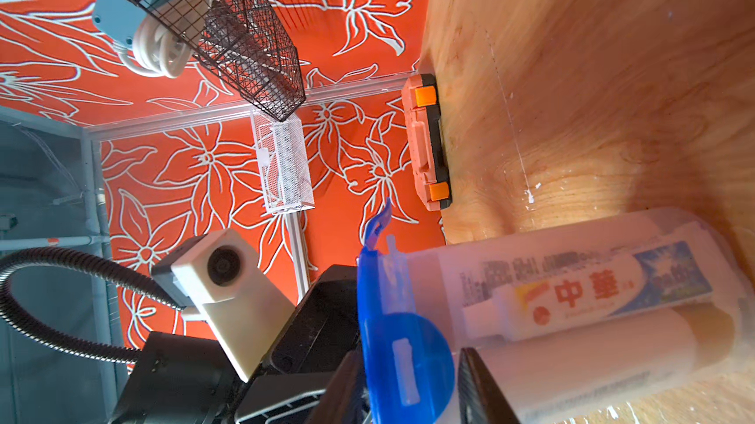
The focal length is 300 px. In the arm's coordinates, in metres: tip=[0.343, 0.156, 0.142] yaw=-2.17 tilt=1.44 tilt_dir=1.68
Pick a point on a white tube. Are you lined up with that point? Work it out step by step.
White tube: at (593, 361)
Going straight down, the gripper lands at: (414, 366)
Gap right in the picture ≈ 0.009 m
Gap up in the picture ≈ -0.006 m
Picture right, in the arm's axes = (cos(yaw), sin(yaw)) = (cos(-2.17), sin(-2.17)) = (-0.564, -0.826)
Picture up, in the arm's axes = (-sin(yaw), cos(yaw)) = (0.826, -0.564)
Move = gap right × picture right + gap up × picture up = 0.009 × (-0.564, -0.826) + (-0.006) × (0.826, -0.564) = (-0.010, -0.004) m
New position = tip + move = (0.343, 0.156) + (-0.010, -0.004) = (0.333, 0.152) m
Distance to move = √((-0.010)² + (-0.004)²) = 0.011 m
Lined up (within 0.02 m)? 0.011 < 0.02, so yes
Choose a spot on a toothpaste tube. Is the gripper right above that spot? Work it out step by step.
Toothpaste tube: at (593, 293)
Going straight down, the gripper lands at: (414, 366)
Gap right in the picture ≈ -0.011 m (as if seen from straight overhead; perspective puts the point's pixel right of the landing spot)
Gap up in the picture ≈ -0.005 m (as if seen from straight overhead; perspective puts the point's pixel above the landing spot)
Picture right, in the arm's axes = (cos(yaw), sin(yaw)) = (cos(-2.17), sin(-2.17)) = (-0.564, -0.826)
Picture up, in the arm's axes = (-sin(yaw), cos(yaw)) = (0.826, -0.564)
Move = gap right × picture right + gap up × picture up = -0.011 × (-0.564, -0.826) + (-0.005) × (0.826, -0.564) = (0.002, 0.012) m
New position = tip + move = (0.343, 0.156) + (0.002, 0.012) = (0.345, 0.168) m
Distance to move = √(0.002² + 0.012²) = 0.012 m
Lined up (within 0.02 m)? 0.012 < 0.02, so yes
